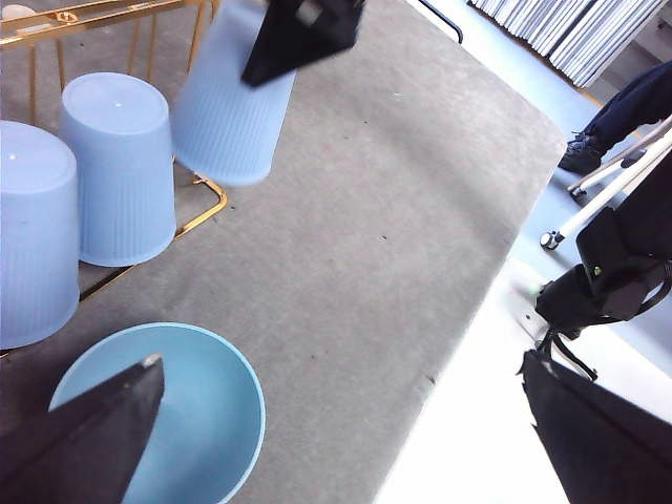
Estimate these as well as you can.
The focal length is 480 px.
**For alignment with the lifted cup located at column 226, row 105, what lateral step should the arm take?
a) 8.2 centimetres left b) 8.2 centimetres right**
a

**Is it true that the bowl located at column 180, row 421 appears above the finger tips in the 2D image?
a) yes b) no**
b

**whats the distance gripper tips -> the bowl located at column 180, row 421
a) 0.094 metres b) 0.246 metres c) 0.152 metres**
b

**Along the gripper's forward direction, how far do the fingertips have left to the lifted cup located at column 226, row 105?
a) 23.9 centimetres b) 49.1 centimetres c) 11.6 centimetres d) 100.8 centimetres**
a

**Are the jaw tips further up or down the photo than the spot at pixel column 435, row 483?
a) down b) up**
b

